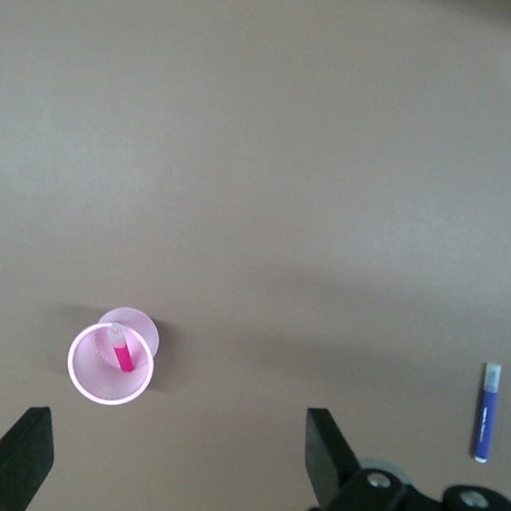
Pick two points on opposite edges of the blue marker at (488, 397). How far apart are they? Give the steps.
True size ≈ 13.1 cm
Endpoints: (480, 461), (493, 363)
Size in the image = √((493 - 480)² + (461 - 363)²) = 99 px
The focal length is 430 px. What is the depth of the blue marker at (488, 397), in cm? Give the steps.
Distance = focal length · true size / size in the image = 430 · 13.1 / 99 = 56.9 cm
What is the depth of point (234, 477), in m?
0.572
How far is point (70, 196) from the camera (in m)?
0.530
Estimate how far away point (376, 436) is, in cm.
56.6
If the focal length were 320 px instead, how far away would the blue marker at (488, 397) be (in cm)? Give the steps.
Distance = focal length · true size / size in the image = 320 · 13.1 / 99 = 42.3 cm
